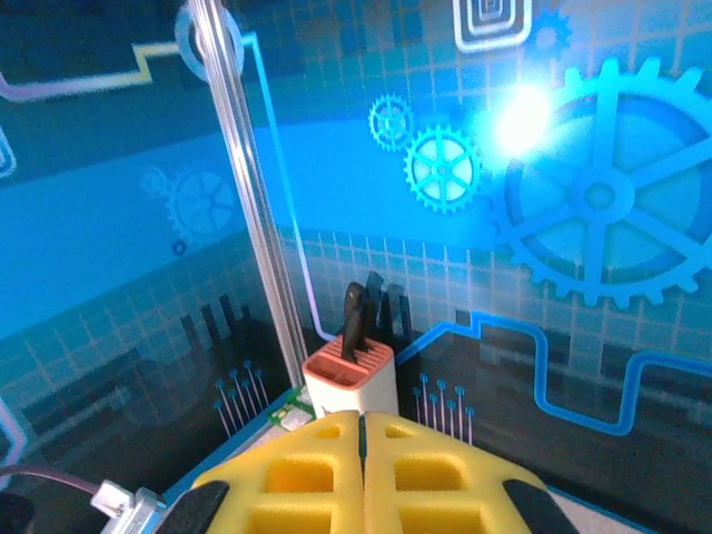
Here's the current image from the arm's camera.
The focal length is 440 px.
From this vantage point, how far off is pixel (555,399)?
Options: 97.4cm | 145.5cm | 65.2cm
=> 65.2cm
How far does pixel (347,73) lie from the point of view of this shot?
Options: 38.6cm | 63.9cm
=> 63.9cm
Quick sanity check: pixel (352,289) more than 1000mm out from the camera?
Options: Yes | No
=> No
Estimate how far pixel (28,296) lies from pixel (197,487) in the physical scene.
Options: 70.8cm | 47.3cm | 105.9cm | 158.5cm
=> 70.8cm
